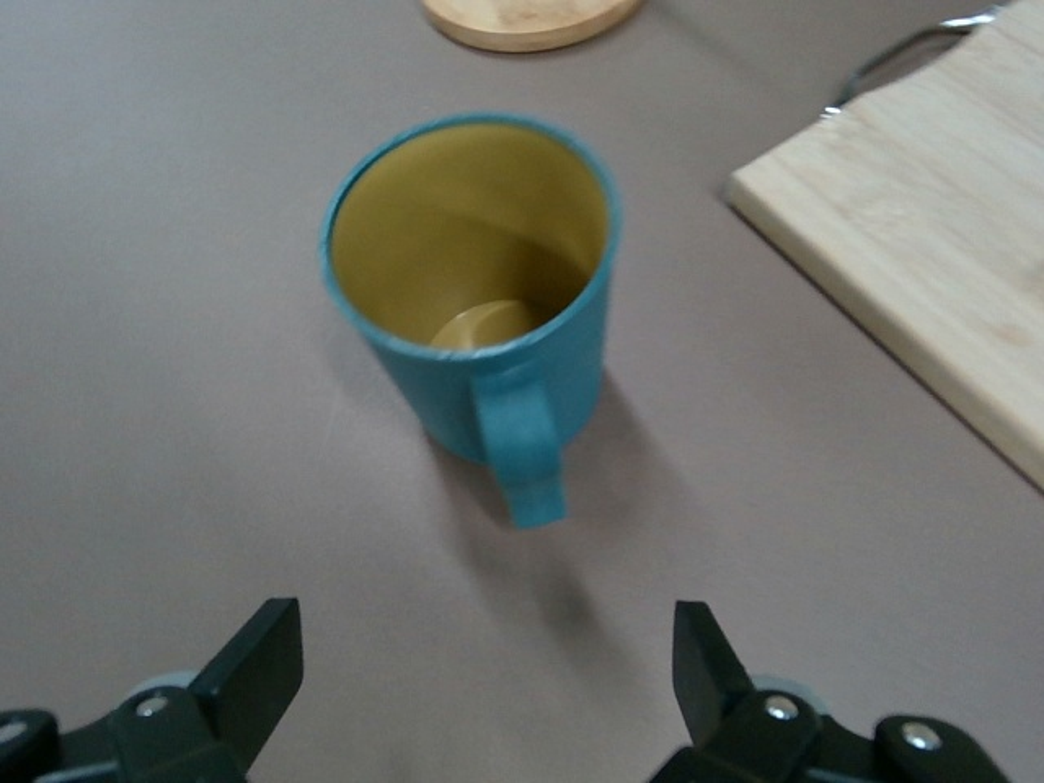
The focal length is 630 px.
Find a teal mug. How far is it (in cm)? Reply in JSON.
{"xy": [468, 243], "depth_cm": 23.3}
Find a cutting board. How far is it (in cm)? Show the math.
Location: (498, 25)
Edge pixels: (436, 26), (610, 26)
Size in pixels = 610 − 436 = 174 px
True size ≈ 9.7 cm
Depth = focal length × true size ÷ size in pixels = 630 × 9.7 ÷ 174 = 35.1 cm
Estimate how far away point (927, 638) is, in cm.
20.4
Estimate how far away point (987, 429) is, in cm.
22.7
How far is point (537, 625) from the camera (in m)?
0.217
